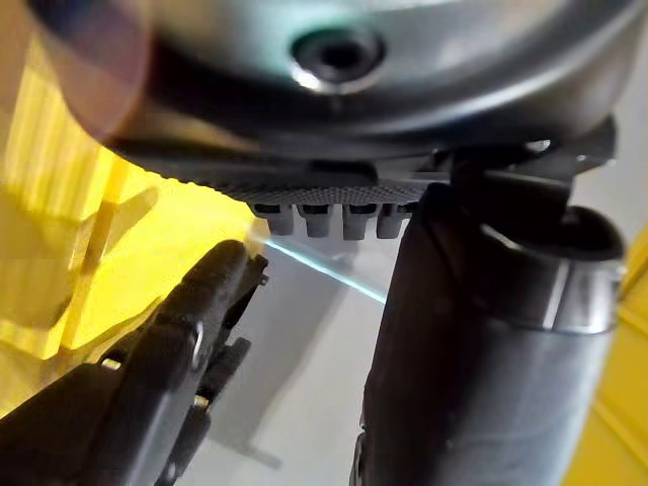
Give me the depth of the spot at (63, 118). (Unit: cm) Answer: 10.9 cm
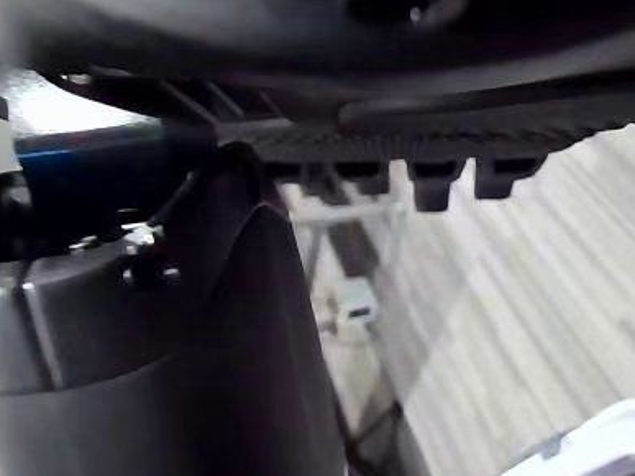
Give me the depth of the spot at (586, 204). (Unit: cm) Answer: 87.9 cm
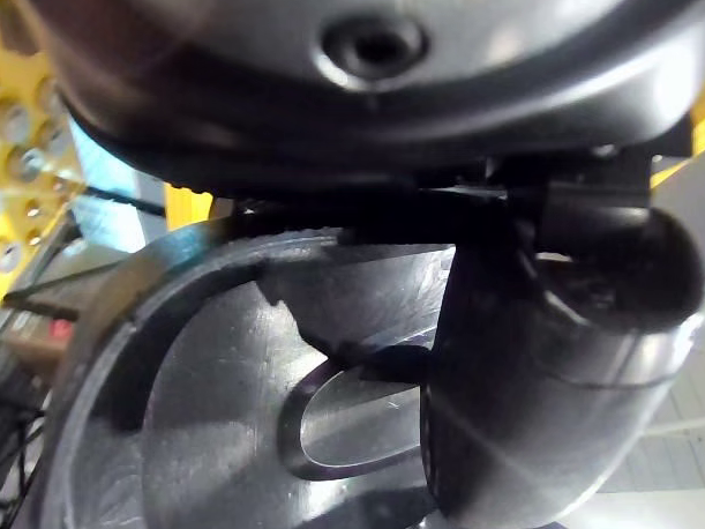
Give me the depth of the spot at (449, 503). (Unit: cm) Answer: 8.7 cm
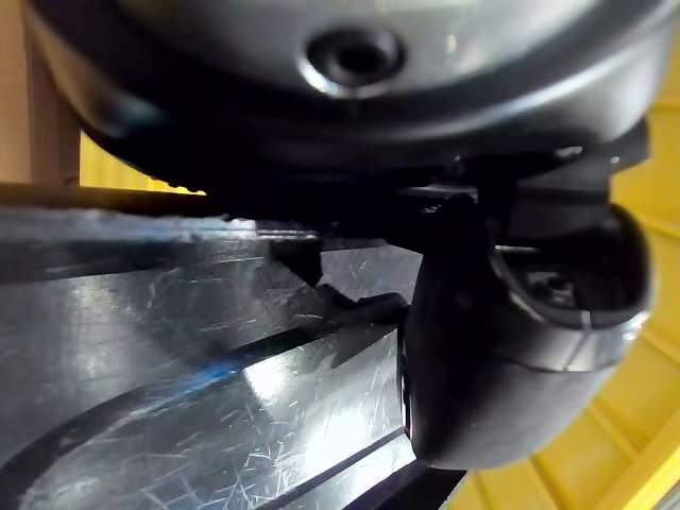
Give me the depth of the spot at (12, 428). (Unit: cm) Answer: 6.6 cm
